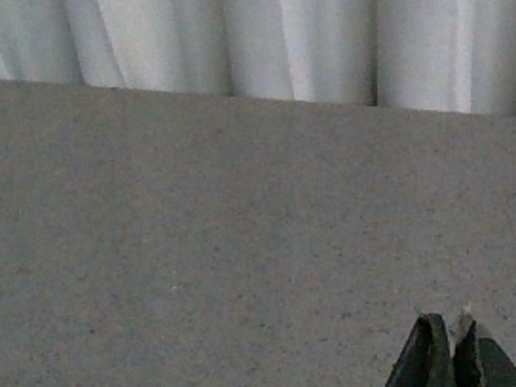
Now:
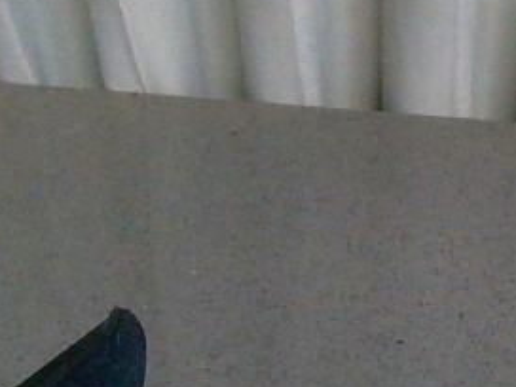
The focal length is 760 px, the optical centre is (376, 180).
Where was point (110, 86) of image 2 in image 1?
[90, 81]
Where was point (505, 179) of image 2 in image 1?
[507, 180]
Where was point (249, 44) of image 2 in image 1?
[235, 37]
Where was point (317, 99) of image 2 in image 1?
[308, 93]
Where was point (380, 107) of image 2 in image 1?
[374, 99]
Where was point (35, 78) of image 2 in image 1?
[9, 73]
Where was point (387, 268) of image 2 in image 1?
[382, 281]
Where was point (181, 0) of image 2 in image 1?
out of view
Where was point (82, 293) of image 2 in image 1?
[53, 312]
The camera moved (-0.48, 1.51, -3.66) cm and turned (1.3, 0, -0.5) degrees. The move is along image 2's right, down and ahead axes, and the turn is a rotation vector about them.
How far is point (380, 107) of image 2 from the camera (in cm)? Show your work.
Same point in image 1: (374, 99)
Lens distortion: small
Corrected for the turn = (374, 99) rotated by (-1.3, 0, 0.5) degrees = (375, 116)
Parallax in y = 116 − 107 = 9 px, too small to triangulate
Depth by eye ≈ 72.4 cm
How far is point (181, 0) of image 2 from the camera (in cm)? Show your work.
Same point in image 1: out of view, so can't triangulate
Depth by eye ≈ 69.0 cm
